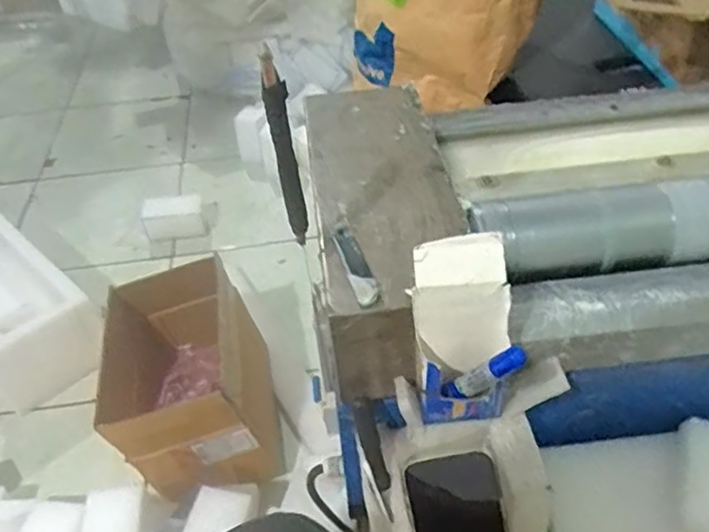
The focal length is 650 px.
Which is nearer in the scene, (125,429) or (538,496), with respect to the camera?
(538,496)

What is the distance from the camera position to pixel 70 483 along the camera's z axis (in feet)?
3.731

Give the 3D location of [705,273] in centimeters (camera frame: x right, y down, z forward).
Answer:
(31.2, 0.7, 58.1)

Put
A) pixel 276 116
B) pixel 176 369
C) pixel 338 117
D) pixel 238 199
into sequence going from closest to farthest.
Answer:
pixel 276 116, pixel 338 117, pixel 176 369, pixel 238 199

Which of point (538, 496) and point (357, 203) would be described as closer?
point (538, 496)

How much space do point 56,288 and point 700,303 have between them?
118.1 centimetres

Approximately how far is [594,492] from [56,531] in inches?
26.60

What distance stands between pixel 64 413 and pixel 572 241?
104.0 centimetres

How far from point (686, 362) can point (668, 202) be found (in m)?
0.144

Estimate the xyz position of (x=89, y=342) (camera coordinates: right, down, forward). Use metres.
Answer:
(-0.503, 0.144, 1.244)

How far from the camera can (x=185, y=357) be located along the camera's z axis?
109.0 cm

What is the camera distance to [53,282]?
1339mm

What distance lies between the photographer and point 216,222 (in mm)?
1591

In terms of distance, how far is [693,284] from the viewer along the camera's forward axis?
1.872 ft

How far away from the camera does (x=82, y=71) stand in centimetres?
211.0

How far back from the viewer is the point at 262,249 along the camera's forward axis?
1.574 metres

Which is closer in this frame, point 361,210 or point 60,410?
point 361,210

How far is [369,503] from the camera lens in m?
0.555

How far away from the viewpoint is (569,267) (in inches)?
23.31

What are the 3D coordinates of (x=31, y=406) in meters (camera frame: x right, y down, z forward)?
(-0.625, 0.272, 1.268)

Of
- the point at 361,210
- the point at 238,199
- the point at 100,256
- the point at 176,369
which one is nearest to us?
the point at 361,210

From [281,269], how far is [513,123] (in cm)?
85.1

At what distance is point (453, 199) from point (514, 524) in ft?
0.933
